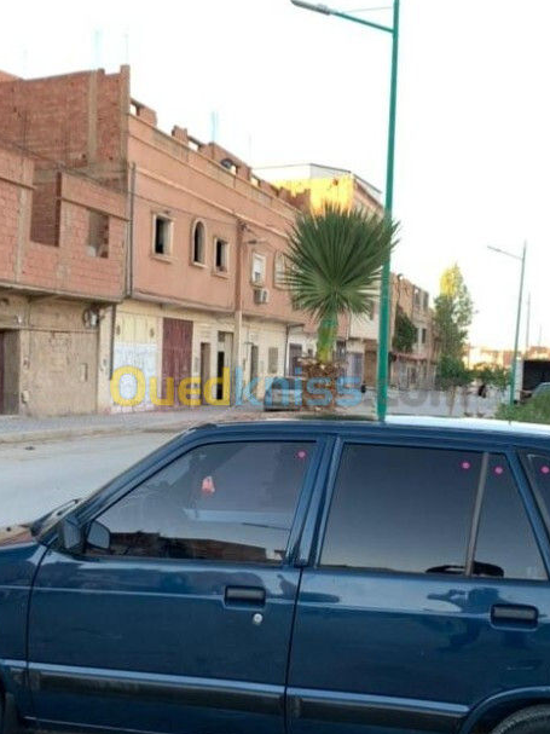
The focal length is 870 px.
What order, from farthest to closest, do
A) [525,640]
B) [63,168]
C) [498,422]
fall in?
[63,168], [498,422], [525,640]

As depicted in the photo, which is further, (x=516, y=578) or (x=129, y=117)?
(x=129, y=117)

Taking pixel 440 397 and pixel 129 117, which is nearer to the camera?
pixel 129 117

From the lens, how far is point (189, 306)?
30.5 metres

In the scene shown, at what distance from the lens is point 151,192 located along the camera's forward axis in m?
27.9

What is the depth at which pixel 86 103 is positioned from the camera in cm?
2693

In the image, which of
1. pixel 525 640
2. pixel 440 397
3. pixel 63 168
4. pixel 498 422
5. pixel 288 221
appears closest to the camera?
pixel 525 640

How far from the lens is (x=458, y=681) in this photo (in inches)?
118

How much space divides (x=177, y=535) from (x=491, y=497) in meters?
1.21

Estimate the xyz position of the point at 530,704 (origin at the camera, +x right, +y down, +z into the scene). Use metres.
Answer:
(0.90, 1.18, 3.00)

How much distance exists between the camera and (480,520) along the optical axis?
313cm

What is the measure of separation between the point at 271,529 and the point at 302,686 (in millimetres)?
580

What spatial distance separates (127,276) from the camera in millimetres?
26529

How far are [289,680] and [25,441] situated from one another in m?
16.1

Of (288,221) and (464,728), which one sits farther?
(288,221)

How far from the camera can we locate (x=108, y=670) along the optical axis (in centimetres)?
329

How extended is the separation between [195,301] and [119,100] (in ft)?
24.6

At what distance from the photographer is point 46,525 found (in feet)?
12.1

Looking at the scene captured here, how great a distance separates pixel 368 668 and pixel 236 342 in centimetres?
3187

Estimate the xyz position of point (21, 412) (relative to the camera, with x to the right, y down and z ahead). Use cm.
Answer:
(-676, 123, 2321)

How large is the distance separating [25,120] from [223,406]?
12.4m

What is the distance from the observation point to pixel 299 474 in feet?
10.9

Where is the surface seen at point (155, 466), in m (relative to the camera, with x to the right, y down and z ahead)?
(-0.47, 0.39, 3.42)
